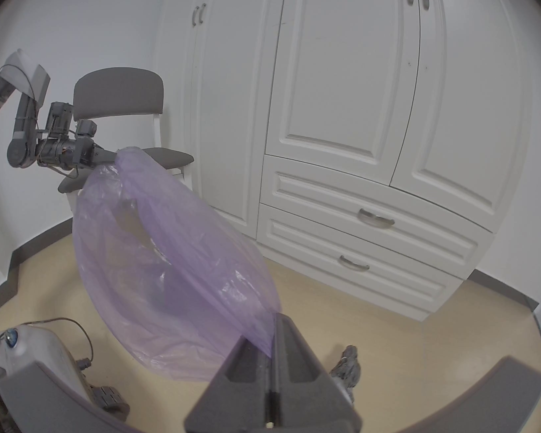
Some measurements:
Question: Based on this photo, what's the distance between the point at column 241, row 163 and the point at column 291, row 117? I need it in mm. Leave out the unit.
Answer: 249

Question: depth of the point at column 397, row 338
I need it in mm. Leave out the unit.
Answer: 439

Question: please estimate depth for the point at column 331, row 102
I need it in mm. Leave out the unit.
Answer: 412

